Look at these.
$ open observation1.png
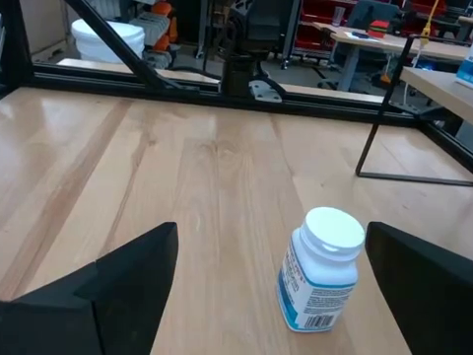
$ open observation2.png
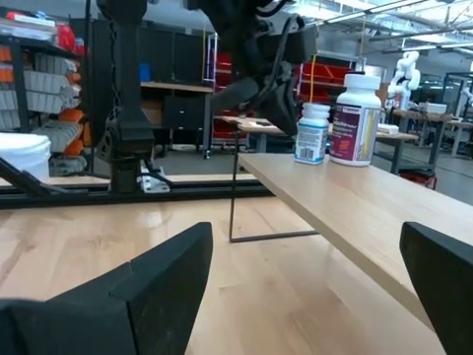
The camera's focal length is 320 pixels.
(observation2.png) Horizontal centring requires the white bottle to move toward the left.
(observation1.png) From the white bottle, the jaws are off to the left as seen in the photo.
